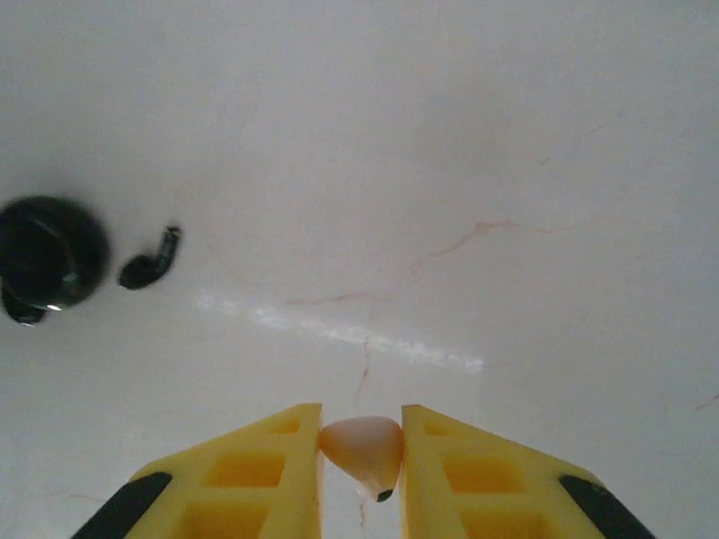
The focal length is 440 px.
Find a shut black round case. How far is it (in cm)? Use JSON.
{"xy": [52, 253], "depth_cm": 17.6}
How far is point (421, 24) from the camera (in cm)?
14.1
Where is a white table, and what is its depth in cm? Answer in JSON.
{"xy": [506, 168], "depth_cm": 14.8}
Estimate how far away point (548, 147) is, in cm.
14.4
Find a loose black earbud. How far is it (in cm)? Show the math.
Position in the image: (152, 261)
Edge pixels: (126, 286), (181, 236)
Apparent size = sqrt((181 - 126)^2 + (286 - 236)^2) = 74 px
Real size: about 3.0 cm
Depth = focal length * real size / apparent size = 440 * 3.0 / 74 = 17.8 cm
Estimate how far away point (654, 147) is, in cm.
13.7
